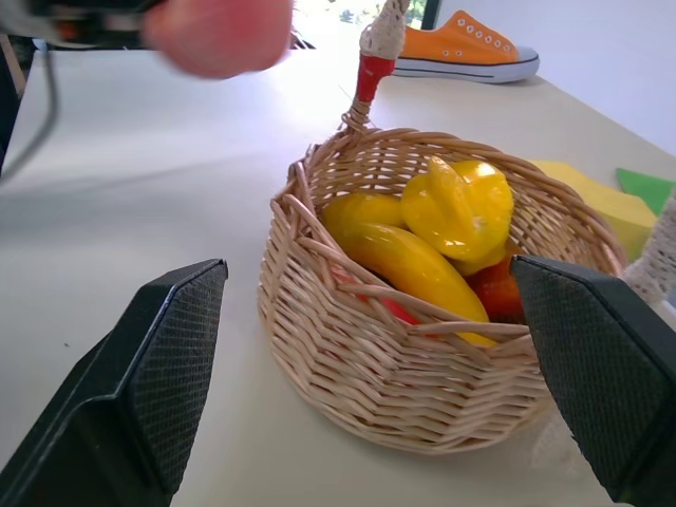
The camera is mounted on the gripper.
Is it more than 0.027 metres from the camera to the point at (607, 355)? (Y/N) Y.
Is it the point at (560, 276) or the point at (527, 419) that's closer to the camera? The point at (560, 276).
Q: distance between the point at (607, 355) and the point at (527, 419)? 0.164 metres.
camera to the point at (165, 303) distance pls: 0.067 metres.
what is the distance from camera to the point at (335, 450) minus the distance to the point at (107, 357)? 0.163 metres.
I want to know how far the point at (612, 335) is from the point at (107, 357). 0.076 metres.
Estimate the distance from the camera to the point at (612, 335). 0.065 metres.
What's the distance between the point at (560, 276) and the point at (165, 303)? 0.073 metres.
